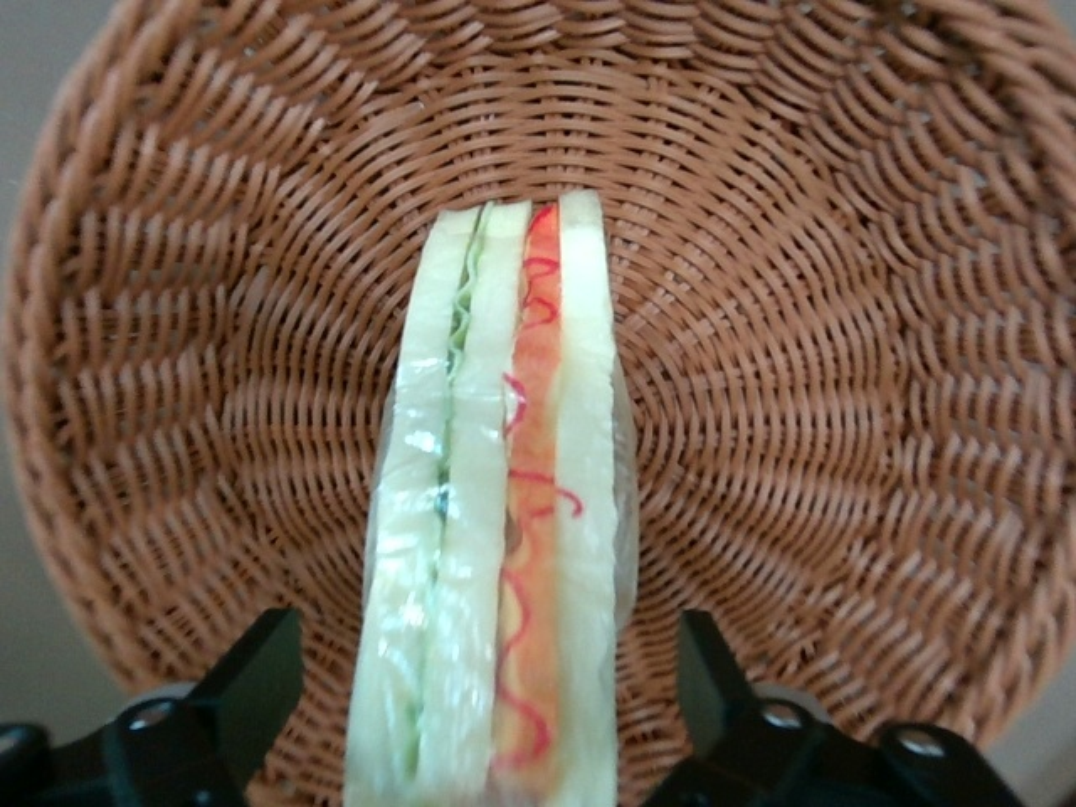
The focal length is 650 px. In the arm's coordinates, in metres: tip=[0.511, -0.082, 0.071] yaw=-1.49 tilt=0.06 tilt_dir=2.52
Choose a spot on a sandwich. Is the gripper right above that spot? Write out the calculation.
Sandwich: pixel (485, 658)
Spot straight below the gripper: (494, 620)
Offset right in the image ≈ 0.003 m
Offset up in the image ≈ 0.017 m, after correcting for the viewing angle (in raw pixels, the point is below the landing spot)
Image right, in the arm's axes = (cos(yaw), sin(yaw)) = (cos(-1.49), sin(-1.49)) = (0.081, -0.997)
Image up, in the arm's axes = (-sin(yaw), cos(yaw)) = (0.997, 0.081)
Move = offset right * image right + offset up * image up = 0.003 * (0.081, -0.997) + 0.017 * (0.997, 0.081) = (0.017, -0.002) m
Goal = tip + move = (0.511, -0.082) + (0.017, -0.002) = (0.528, -0.084) m
Distance to move = sqrt(0.017^2 + (-0.002)^2) = 0.017 m
Lined up (within 0.02 m)? 0.017 < 0.02, so yes
